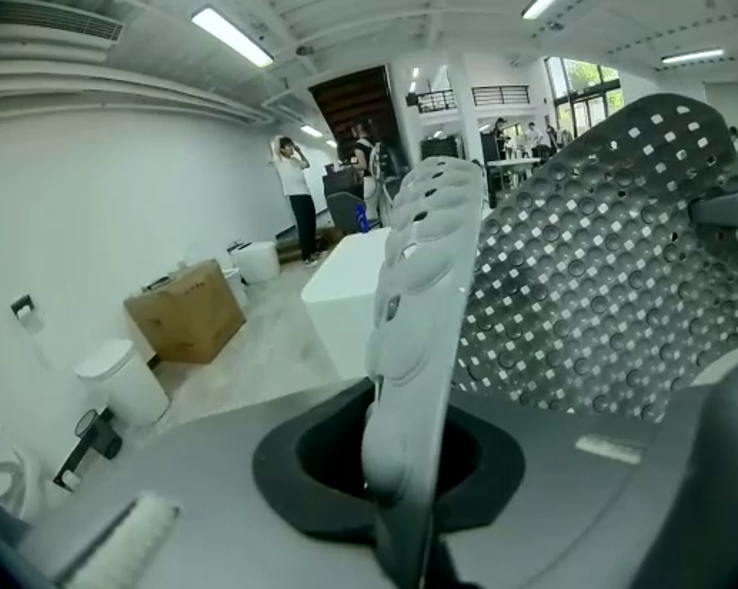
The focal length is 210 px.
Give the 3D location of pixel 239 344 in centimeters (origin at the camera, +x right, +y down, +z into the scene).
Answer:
(-101.1, 40.3, 156.0)

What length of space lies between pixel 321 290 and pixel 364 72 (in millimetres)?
3770

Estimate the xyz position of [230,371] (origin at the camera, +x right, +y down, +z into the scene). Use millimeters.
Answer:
(-915, 523, 1289)

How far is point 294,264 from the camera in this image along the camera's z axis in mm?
3049

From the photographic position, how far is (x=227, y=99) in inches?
73.03

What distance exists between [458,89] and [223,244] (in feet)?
12.889

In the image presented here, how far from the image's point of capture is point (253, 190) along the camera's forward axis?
3140mm

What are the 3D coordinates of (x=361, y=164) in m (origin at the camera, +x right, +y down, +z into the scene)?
(-0.096, -1.430, 2.126)

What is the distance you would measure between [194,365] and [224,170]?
8.725ft

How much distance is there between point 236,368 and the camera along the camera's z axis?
4.285ft

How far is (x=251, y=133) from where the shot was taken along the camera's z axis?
300.4 cm

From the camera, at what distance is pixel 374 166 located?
209.1cm

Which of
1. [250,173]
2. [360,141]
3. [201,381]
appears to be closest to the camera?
[201,381]

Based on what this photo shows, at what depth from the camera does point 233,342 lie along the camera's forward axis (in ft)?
5.209

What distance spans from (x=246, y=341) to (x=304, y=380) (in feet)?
2.542

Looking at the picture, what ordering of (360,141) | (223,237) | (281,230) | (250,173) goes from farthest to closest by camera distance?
(281,230) > (250,173) > (223,237) > (360,141)

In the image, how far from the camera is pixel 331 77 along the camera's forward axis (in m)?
2.261

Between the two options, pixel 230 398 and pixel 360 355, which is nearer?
pixel 360 355

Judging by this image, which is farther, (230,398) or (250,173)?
(250,173)

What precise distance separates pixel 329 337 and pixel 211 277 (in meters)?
1.388

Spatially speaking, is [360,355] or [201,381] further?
[201,381]

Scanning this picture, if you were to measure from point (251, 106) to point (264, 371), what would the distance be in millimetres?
3761

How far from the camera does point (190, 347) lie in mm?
1351
